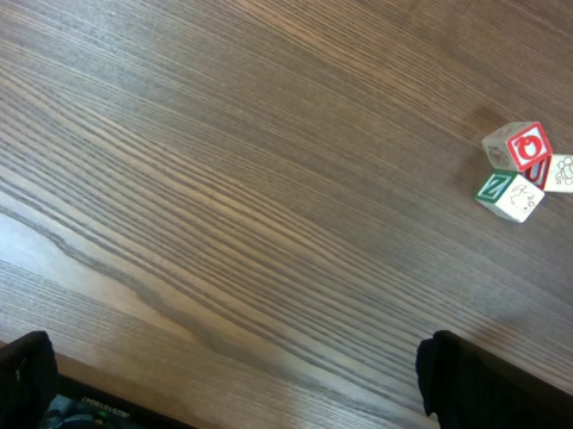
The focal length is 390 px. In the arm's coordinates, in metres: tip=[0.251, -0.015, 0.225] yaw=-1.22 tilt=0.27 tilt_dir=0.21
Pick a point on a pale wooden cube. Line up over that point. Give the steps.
Pale wooden cube: at (509, 196)
Where the gripper would land: (231, 202)
Offset right in the image ≈ 0.221 m
Offset up in the image ≈ 0.011 m
Image right, in the arm's axes = (cos(yaw), sin(yaw)) = (cos(-1.22), sin(-1.22)) = (0.344, -0.939)
Image up, in the arm's axes = (-sin(yaw), cos(yaw)) = (0.939, 0.344)
Move = offset right × image right + offset up × image up = 0.221 × (0.344, -0.939) + 0.011 × (0.939, 0.344) = (0.086, -0.204) m
Target = tip + move = (0.251, -0.015) + (0.086, -0.204) = (0.337, -0.219) m
Length of the move = √(0.086² + (-0.204)²) = 0.221 m
Lined up before the move (within 0.02 m)? 0.221 ≥ 0.02, so no
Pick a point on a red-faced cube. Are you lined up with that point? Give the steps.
Red-faced cube: at (517, 147)
Where the gripper would land: (231, 202)
Offset right in the image ≈ 0.224 m
Offset up in the image ≈ 0.049 m
Image right, in the arm's axes = (cos(yaw), sin(yaw)) = (cos(-1.22), sin(-1.22)) = (0.344, -0.939)
Image up, in the arm's axes = (-sin(yaw), cos(yaw)) = (0.939, 0.344)
Move = offset right × image right + offset up × image up = 0.224 × (0.344, -0.939) + 0.049 × (0.939, 0.344) = (0.123, -0.193) m
Target = tip + move = (0.251, -0.015) + (0.123, -0.193) = (0.374, -0.208) m
Length of the move = √(0.123² + (-0.193)²) = 0.229 m
Lined up (within 0.02 m)? 0.229 ≥ 0.02, so no
